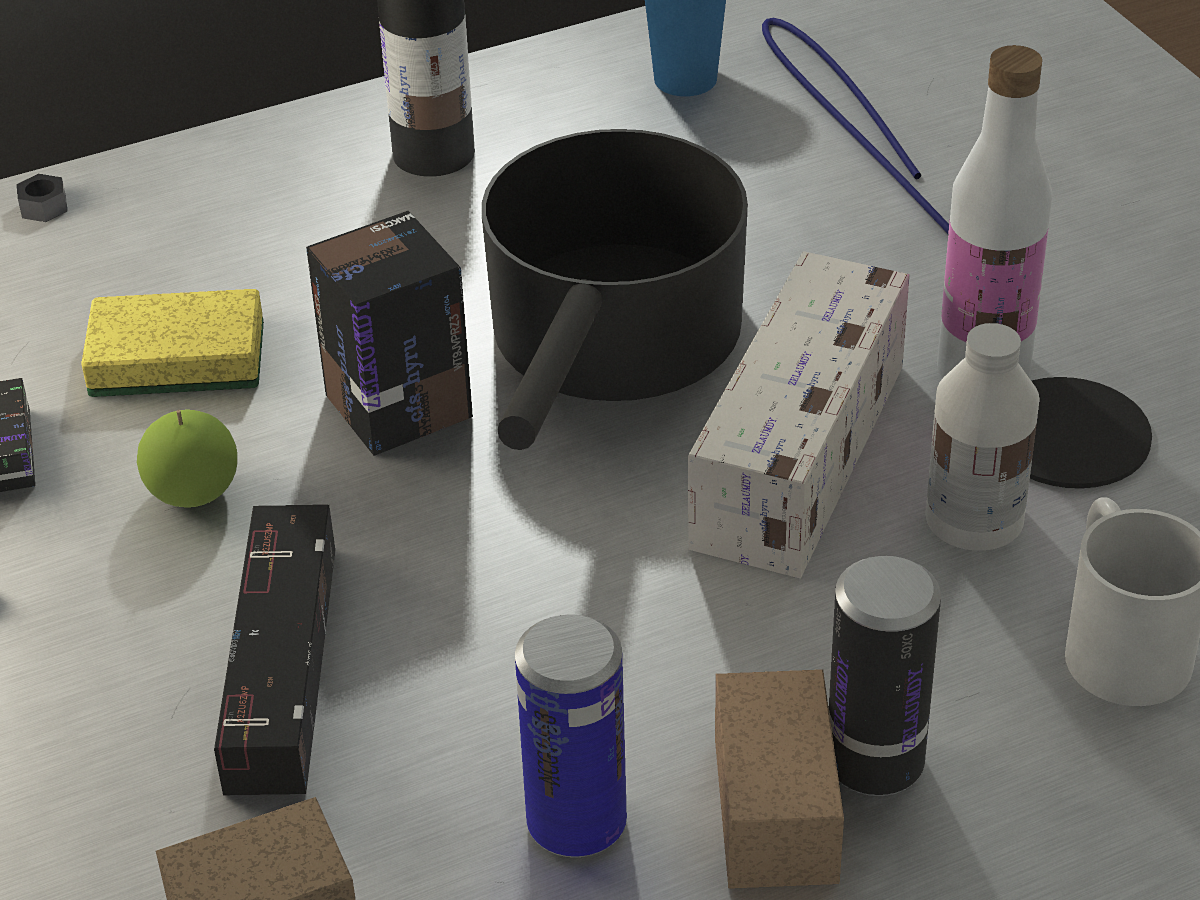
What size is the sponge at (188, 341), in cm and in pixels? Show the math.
Real size ≈ 11.4 cm
Endpoints: (84, 347), (262, 337)
Apparent size = √((262 − 84)² + (347 − 337)²) = 178 px
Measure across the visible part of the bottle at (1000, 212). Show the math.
Real size ≈ 5.8 cm
Endpoints: (951, 208), (1049, 217)
Apparent size = √((1049 − 951)² + (217 − 208)²) = 98 px
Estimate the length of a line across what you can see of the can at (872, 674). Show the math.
Real size ≈ 5.1 cm
Endpoints: (831, 672), (932, 679)
Apparent size = √((932 − 831)² + (679 − 672)²) = 101 px
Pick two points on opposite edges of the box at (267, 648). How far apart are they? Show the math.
Real size ≈ 5.0 cm
Endpoints: (231, 644), (322, 655)
Apparent size = √((322 − 231)² + (655 − 644)²) = 92 px
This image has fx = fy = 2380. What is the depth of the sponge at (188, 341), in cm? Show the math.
Depth = focal length × real size / apparent size = 2380 × 11.4 / 178 = 152.4 cm
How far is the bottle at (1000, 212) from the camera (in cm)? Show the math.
Depth = focal length × real size / apparent size = 2380 × 5.8 / 98 = 140.9 cm
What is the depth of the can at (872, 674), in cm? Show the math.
Depth = focal length × real size / apparent size = 2380 × 5.1 / 101 = 120.2 cm
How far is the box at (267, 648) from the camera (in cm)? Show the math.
Depth = focal length × real size / apparent size = 2380 × 5.0 / 92 = 129.3 cm
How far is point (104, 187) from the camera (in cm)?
171.3
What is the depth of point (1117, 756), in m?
1.288
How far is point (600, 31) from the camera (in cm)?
185.4
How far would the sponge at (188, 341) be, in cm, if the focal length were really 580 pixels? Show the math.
Depth = focal length × real size / apparent size = 580 × 11.4 / 178 = 37.1 cm
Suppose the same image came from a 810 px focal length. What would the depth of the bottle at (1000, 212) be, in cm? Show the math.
Depth = focal length × real size / apparent size = 810 × 5.8 / 98 = 47.9 cm
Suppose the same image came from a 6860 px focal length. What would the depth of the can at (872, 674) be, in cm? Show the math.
Depth = focal length × real size / apparent size = 6860 × 5.1 / 101 = 346.4 cm
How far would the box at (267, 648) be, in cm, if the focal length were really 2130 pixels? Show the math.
Depth = focal length × real size / apparent size = 2130 × 5.0 / 92 = 115.8 cm
